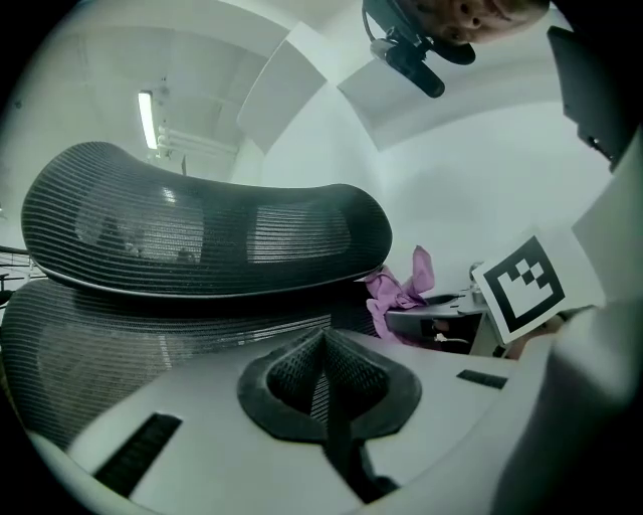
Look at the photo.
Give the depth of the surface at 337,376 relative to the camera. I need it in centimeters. 8.7 centimeters
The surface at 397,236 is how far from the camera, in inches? 13.3 inches
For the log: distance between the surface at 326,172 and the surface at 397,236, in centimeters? 21.7 centimeters
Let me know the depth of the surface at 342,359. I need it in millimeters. 83 millimeters
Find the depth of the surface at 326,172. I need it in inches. 11.0 inches
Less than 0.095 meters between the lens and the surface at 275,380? yes
